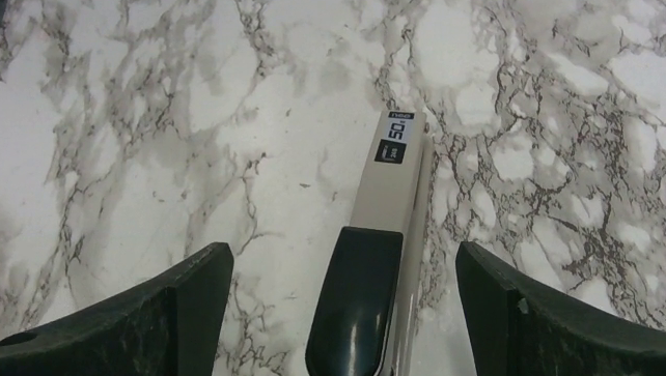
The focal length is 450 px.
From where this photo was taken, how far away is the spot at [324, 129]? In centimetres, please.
27.8 centimetres.

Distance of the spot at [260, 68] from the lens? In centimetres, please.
31.4 centimetres.

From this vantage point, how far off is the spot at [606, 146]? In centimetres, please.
23.3 centimetres.

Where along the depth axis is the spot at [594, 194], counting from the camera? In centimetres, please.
22.3 centimetres.

